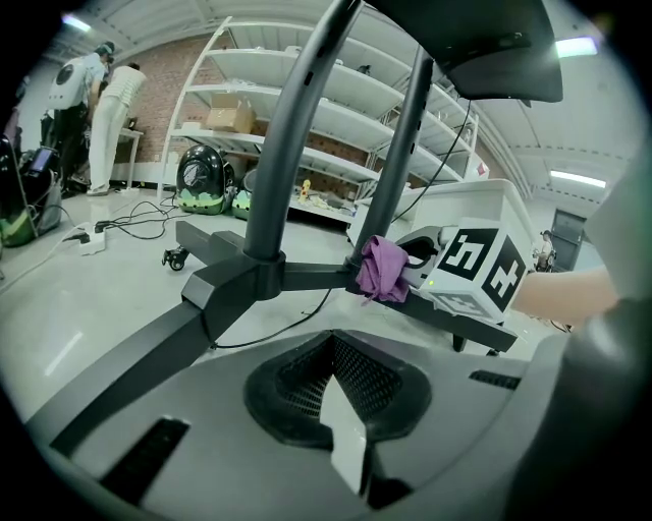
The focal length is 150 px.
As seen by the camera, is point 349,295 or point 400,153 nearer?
point 400,153

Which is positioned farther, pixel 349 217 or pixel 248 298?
pixel 349 217

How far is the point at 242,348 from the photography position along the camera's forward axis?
198mm

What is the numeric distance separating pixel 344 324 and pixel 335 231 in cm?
120.4

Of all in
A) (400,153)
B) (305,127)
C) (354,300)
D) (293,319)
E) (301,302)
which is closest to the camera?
(305,127)

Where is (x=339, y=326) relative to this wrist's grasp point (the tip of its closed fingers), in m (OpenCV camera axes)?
(0.015, 0.097, 0.204)

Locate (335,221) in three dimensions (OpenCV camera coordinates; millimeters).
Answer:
(74, -392, 1683)

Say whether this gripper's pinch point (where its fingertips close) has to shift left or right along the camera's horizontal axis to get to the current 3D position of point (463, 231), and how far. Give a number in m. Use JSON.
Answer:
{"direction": "right", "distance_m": 0.128}

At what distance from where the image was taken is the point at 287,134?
0.143 meters

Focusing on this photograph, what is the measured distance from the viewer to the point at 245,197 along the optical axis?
84.5cm

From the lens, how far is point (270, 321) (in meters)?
0.269

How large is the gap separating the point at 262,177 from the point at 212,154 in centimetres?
91.2

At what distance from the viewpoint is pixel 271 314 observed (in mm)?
284

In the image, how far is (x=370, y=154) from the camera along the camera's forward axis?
1.636 metres

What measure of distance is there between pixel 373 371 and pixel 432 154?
268.1cm

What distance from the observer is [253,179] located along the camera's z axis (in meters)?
0.834

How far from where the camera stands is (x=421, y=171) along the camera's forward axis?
1633 mm

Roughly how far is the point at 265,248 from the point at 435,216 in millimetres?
500

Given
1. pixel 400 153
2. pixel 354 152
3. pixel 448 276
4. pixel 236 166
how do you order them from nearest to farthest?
1. pixel 448 276
2. pixel 400 153
3. pixel 236 166
4. pixel 354 152

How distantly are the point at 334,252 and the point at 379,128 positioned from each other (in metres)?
1.141

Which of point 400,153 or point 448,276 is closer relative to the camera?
point 448,276

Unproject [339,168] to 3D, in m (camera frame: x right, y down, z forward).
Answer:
(0.101, -0.838, 1.345)

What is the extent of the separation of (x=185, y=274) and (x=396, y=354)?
447 millimetres

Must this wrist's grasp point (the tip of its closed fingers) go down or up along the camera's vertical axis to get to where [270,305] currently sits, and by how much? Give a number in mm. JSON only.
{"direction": "down", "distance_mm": 52}

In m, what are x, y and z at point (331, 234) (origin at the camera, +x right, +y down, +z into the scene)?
(0.021, -0.181, 1.256)

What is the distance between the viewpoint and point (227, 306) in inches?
5.25

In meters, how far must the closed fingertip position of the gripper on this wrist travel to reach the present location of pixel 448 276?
0.108
